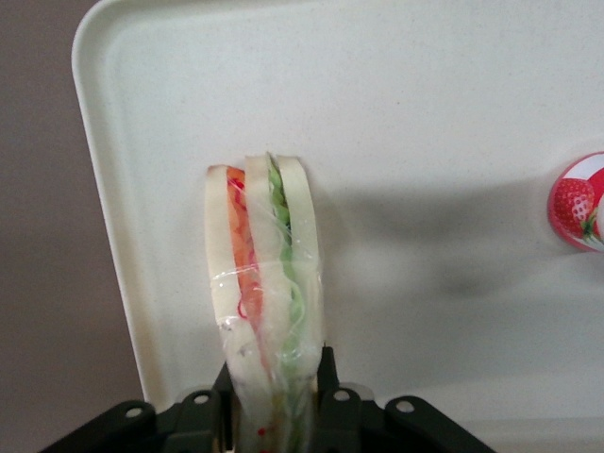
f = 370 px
Q: To point my fingers straight at the tray at (432, 117), up or down in my image?
A. up
B. down
A: A
Q: In gripper-forward terms, how far away is the tray at (432, 117) from the tips?
A. 0.06 m
B. 0.04 m
A: B
Q: State whether the tray at (432, 117) appears left or right of the gripper.
A. left
B. right
A: B
